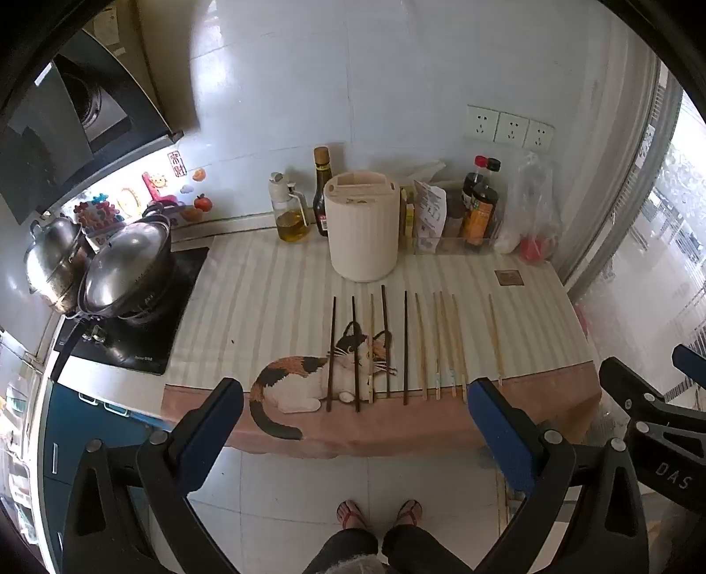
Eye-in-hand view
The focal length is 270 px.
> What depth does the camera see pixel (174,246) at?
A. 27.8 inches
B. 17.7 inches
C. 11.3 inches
A
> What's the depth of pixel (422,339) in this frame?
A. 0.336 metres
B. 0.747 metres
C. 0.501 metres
C
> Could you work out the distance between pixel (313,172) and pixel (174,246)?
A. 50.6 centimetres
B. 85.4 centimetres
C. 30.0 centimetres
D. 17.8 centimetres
A
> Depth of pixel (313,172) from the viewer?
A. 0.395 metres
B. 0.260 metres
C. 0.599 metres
C
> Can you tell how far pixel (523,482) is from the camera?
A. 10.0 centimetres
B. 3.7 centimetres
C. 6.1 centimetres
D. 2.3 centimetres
C
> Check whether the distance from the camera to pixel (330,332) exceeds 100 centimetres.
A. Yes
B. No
B
